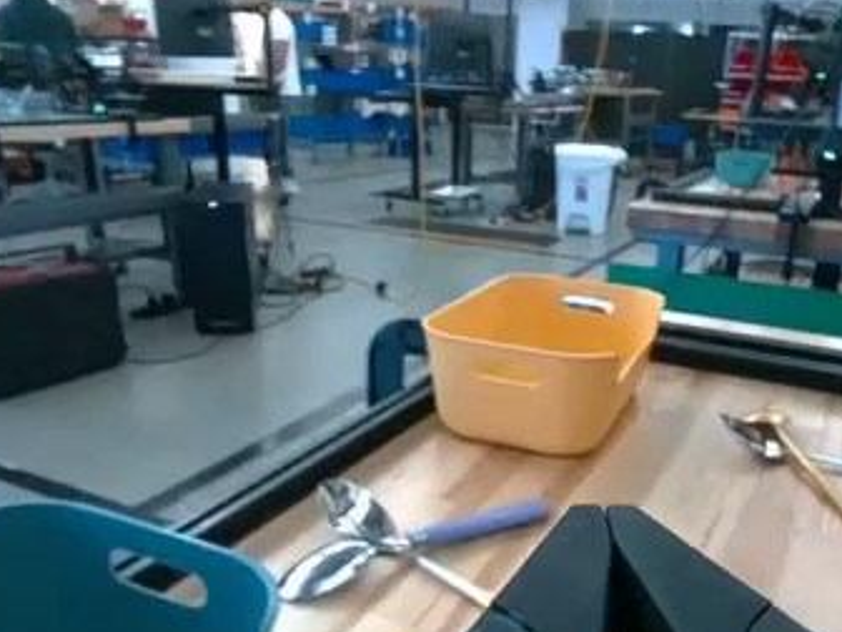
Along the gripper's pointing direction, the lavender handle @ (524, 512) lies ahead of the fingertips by 32.7cm.
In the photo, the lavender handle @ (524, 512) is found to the left of the gripper.
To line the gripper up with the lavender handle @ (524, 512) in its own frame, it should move 1.7cm to the left and 16.6cm down.
